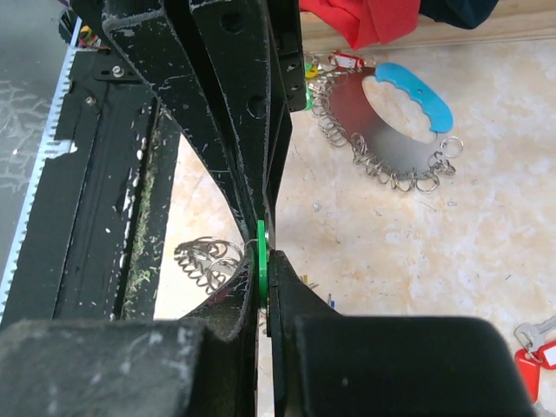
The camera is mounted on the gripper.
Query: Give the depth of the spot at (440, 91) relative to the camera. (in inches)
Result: 16.1 inches.
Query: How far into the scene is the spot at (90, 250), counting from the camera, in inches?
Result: 14.5 inches.
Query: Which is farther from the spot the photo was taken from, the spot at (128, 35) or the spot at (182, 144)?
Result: The spot at (182, 144).
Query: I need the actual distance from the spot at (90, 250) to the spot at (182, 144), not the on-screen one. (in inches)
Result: 6.2 inches.
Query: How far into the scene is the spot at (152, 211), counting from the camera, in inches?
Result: 15.6 inches.
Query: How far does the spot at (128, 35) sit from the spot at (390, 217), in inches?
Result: 12.5 inches.
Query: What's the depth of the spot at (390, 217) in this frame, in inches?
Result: 14.4 inches.
